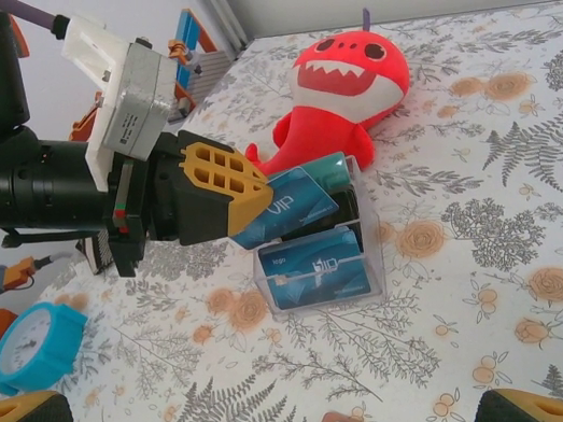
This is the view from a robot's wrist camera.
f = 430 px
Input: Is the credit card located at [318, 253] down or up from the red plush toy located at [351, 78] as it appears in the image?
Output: Down.
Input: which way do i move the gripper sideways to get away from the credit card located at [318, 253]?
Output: Left.
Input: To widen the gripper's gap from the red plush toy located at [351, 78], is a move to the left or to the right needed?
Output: Left.
